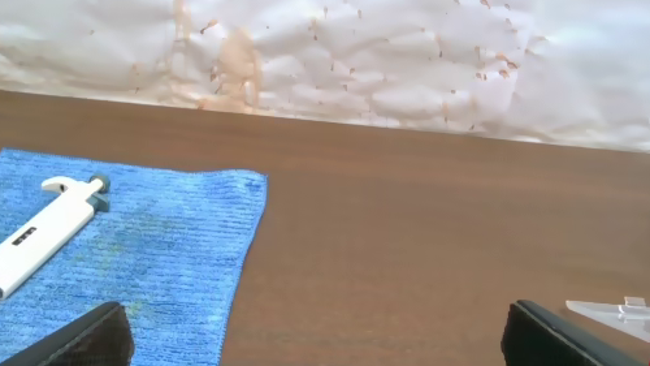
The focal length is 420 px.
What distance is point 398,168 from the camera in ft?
1.693

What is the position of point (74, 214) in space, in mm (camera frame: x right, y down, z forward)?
(-211, 26, 345)

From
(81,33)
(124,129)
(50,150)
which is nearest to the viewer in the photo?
(50,150)

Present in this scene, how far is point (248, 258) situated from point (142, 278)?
0.084 m

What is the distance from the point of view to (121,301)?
0.297 metres

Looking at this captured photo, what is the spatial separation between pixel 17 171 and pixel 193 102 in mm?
248

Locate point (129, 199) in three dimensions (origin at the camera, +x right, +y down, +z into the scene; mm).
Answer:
(-188, 16, 396)

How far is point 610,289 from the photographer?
37.3 cm

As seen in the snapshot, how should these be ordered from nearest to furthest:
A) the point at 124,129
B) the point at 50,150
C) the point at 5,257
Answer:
the point at 5,257, the point at 50,150, the point at 124,129

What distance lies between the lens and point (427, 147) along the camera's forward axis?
570 millimetres

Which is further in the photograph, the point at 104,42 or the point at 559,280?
the point at 104,42

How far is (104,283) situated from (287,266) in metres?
0.140

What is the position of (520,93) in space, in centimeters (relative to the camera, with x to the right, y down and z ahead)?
(27.2, -12.5, 59.5)

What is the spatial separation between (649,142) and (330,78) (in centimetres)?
47.7

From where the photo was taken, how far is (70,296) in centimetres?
29.4

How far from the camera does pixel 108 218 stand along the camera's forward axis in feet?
1.215

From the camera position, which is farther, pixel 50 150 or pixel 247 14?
pixel 247 14

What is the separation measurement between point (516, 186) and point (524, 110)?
156 mm

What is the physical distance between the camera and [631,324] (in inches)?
13.17

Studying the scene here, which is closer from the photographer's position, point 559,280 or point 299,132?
point 559,280

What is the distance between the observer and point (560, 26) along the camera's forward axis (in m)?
0.554

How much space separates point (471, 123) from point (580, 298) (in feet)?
1.032

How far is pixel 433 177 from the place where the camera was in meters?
0.506
